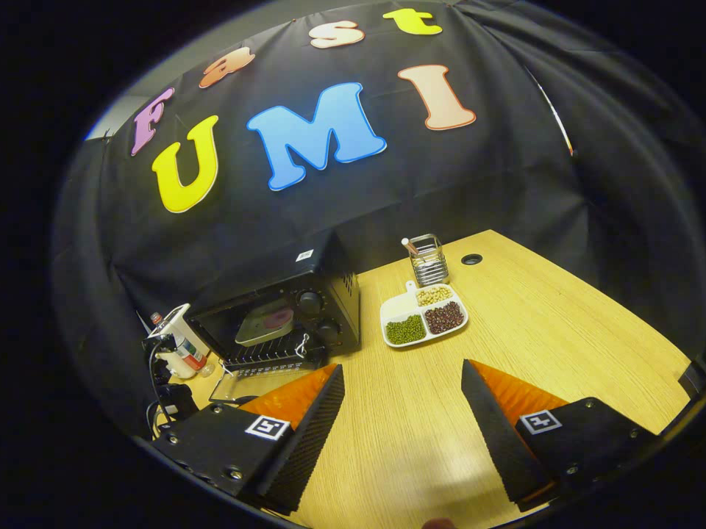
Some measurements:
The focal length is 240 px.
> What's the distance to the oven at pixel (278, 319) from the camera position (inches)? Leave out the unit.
18.1
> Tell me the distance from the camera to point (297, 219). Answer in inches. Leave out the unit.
27.0
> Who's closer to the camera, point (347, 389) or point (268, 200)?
point (347, 389)
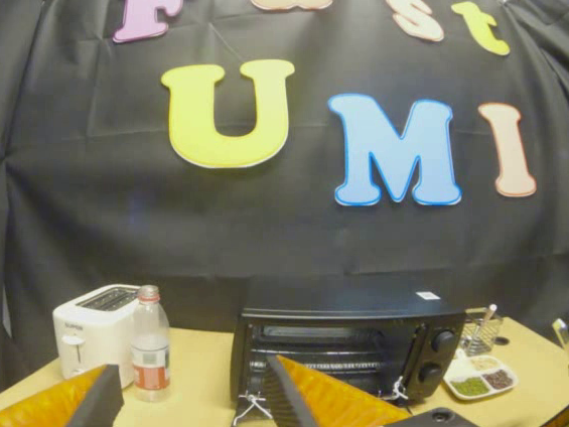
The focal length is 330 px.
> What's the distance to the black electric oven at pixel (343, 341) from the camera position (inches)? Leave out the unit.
23.2
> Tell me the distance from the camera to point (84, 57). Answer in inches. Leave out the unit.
30.1
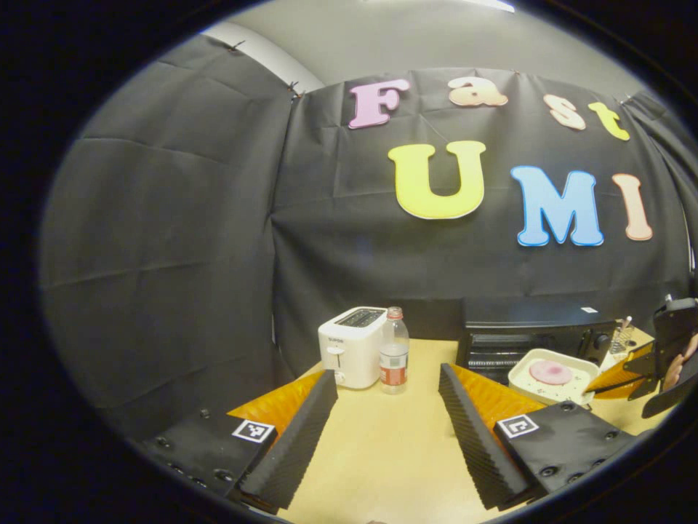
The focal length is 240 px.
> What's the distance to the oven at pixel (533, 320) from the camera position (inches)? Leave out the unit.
13.2
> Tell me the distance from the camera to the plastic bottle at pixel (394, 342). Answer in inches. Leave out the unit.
17.5
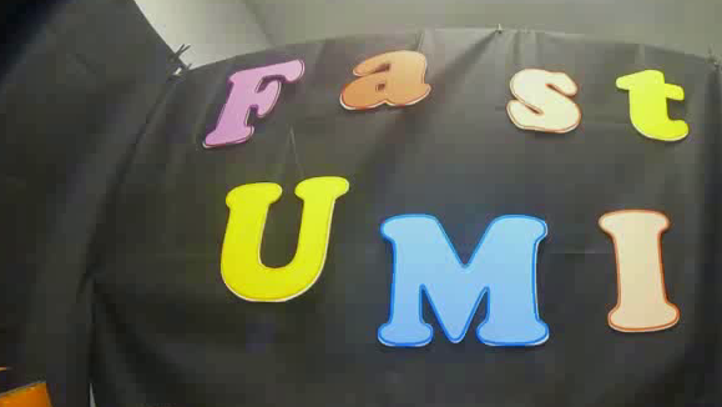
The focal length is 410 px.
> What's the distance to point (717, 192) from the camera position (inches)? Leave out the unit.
28.0
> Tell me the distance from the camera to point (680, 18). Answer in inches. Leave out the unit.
44.6
